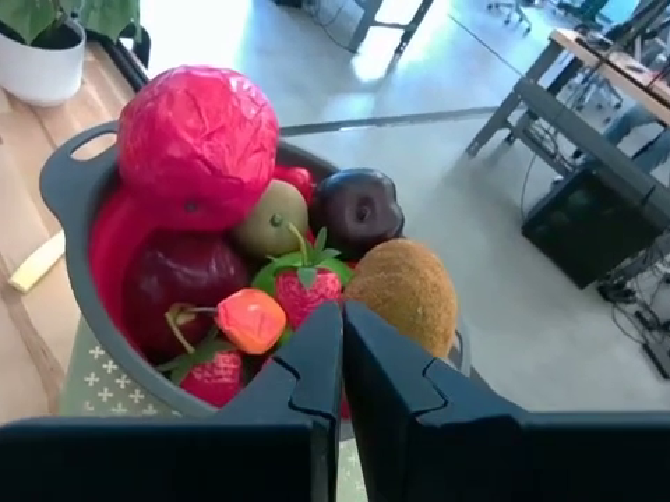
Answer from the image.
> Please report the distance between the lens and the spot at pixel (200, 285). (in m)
0.221 m.
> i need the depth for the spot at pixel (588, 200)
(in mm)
2391 mm.
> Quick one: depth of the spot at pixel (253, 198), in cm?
22.7 cm.
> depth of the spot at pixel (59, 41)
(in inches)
19.5 in.
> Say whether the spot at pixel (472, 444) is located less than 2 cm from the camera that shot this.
No.
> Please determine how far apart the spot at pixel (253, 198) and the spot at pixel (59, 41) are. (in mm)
438 mm.
